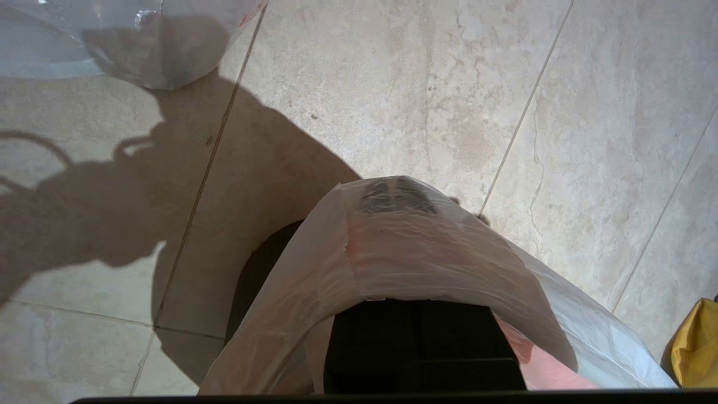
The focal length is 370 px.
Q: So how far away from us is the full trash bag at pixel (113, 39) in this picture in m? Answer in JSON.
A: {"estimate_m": 0.234}
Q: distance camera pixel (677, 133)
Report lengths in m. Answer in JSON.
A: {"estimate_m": 0.529}
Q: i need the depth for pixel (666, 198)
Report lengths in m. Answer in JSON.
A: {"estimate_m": 0.551}
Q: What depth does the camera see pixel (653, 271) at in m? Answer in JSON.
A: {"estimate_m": 0.579}
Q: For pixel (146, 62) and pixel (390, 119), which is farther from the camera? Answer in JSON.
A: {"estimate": "pixel (390, 119)"}
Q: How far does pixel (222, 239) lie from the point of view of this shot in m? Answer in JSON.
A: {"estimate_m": 0.374}
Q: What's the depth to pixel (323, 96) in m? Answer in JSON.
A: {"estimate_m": 0.372}
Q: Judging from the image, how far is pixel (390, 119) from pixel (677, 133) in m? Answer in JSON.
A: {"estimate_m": 0.452}
